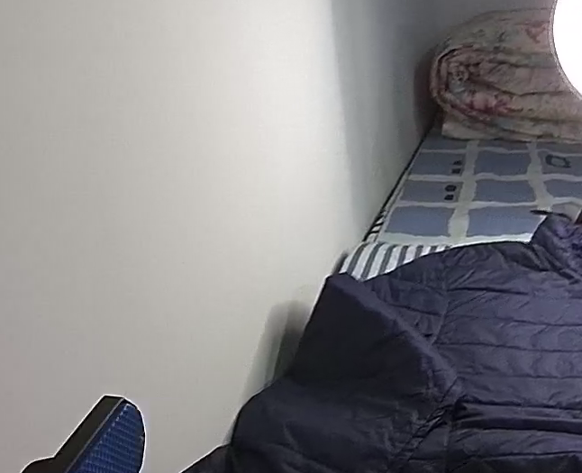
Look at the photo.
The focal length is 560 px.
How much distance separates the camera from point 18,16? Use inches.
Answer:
It's 11.2 inches away.
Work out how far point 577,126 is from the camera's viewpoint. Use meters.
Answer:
Around 1.242 meters.
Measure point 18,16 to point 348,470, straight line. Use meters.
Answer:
About 0.419 meters, straight-line.
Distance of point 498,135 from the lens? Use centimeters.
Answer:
Approximately 131.9 centimeters.
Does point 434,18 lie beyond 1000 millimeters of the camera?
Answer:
yes
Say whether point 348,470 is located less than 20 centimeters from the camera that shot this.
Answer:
no
